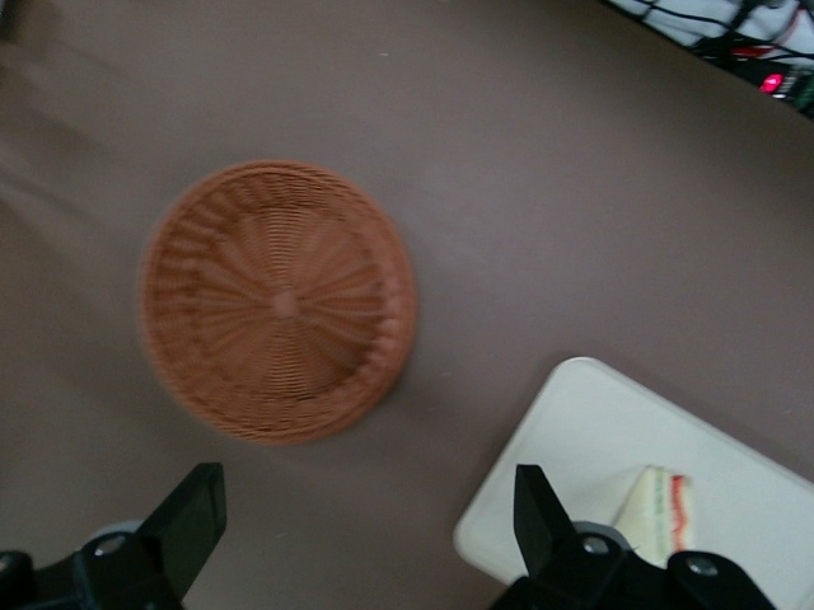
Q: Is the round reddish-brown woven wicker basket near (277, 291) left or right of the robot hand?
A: left
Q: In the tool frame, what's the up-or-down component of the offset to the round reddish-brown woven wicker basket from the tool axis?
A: up: 0.4 inches
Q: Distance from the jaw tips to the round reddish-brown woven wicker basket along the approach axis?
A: 15.6 inches
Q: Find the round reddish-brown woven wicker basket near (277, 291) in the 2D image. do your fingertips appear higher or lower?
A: lower
